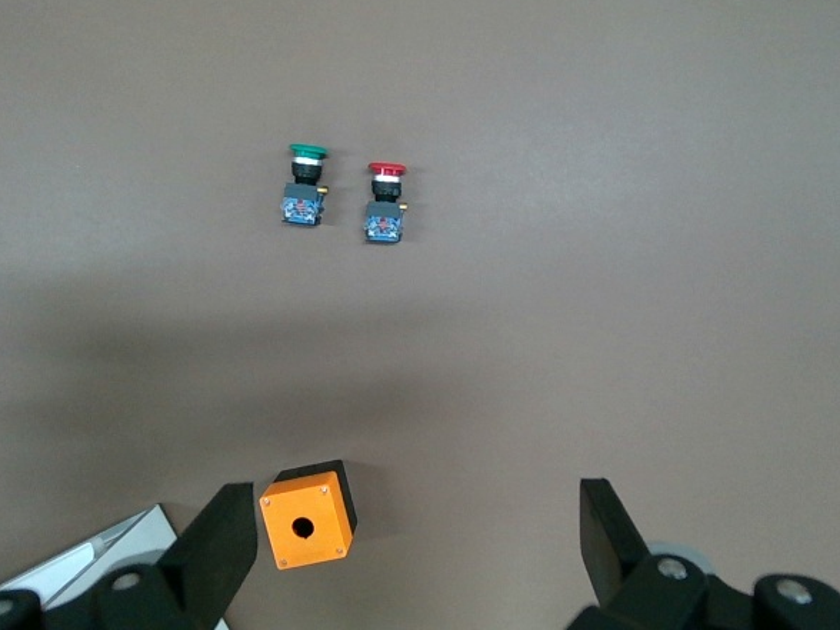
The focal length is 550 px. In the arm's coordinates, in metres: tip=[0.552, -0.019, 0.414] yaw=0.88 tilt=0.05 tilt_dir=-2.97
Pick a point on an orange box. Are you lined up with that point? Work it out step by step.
Orange box: at (306, 505)
Where the gripper would land: (457, 313)
Error right in the picture: about -0.152 m
Error up in the picture: about -0.182 m
Picture right, in the arm's axes = (cos(yaw), sin(yaw)) = (cos(0.88), sin(0.88)) = (0.637, 0.771)
Picture up, in the arm's axes = (-sin(yaw), cos(yaw)) = (-0.771, 0.637)
Move = error right * picture right + error up * picture up = -0.152 * (0.637, 0.771) + (-0.182) * (-0.771, 0.637) = (0.043, -0.233) m
New position = tip + move = (0.552, -0.019) + (0.043, -0.233) = (0.595, -0.252) m
Distance to move = sqrt(0.043^2 + (-0.233)^2) = 0.237 m
Lined up (within 0.02 m)? 0.237 >= 0.02, so no
